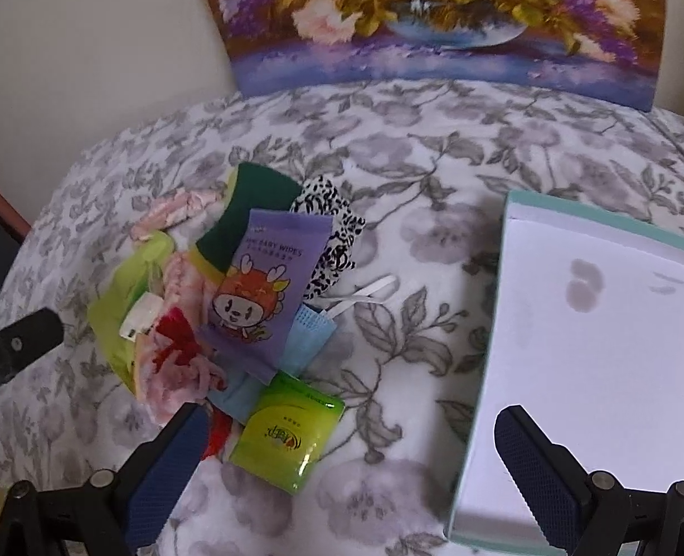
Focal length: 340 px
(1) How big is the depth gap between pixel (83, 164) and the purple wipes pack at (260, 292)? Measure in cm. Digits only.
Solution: 36.4
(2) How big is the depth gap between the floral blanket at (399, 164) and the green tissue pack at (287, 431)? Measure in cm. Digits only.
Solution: 11.8
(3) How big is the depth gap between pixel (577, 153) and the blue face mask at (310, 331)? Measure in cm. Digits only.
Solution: 5.5
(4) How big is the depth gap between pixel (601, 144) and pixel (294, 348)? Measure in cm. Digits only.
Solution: 6.1
